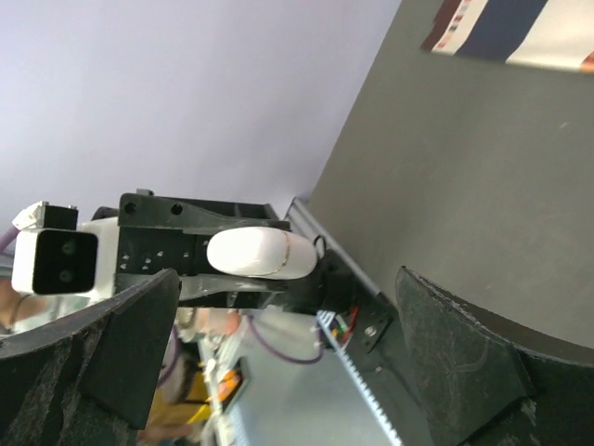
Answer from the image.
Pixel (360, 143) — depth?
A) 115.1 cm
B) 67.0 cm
B)
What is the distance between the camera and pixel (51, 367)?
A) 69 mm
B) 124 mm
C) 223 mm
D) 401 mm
A)
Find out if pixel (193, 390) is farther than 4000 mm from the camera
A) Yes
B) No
B)
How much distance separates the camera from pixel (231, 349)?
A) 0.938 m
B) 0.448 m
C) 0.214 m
A)
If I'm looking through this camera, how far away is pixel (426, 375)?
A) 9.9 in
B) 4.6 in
B)
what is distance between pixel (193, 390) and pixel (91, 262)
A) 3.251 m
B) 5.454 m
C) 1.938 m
C)
